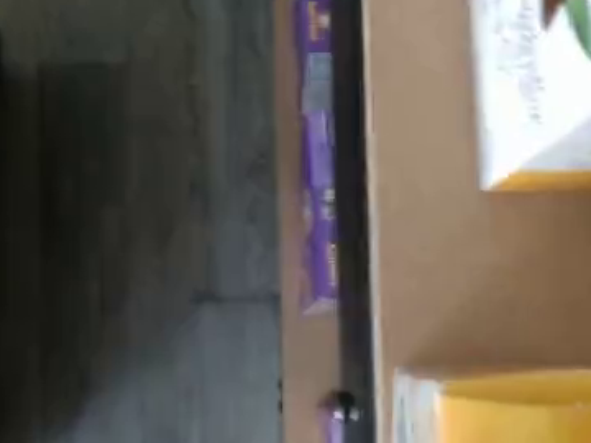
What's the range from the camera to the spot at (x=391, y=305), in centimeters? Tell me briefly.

Depth: 25.4 centimetres.

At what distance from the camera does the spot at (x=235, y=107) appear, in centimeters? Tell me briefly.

101.0 centimetres or so.

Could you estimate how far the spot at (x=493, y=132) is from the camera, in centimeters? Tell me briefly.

Depth: 24.4 centimetres.

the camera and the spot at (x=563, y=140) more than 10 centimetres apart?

Yes.

